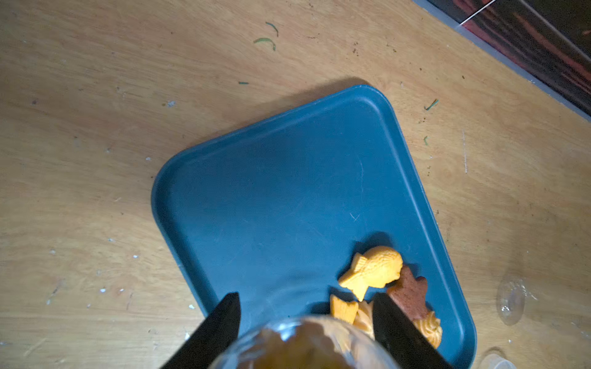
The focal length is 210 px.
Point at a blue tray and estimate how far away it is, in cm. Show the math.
Location: (300, 190)
Edges: (200, 306), (434, 218)
Size in the image = √((434 - 200)² + (306 - 218)²) = 250 px
Physical size ≈ 23.2 cm
Depth = focal length × physical size / size in the image = 210 × 23.2 / 250 = 19.5 cm
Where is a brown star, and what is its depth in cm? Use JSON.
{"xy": [407, 292], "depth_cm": 19.5}
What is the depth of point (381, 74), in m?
0.23
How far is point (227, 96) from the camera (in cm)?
16.9
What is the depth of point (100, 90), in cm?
14.1
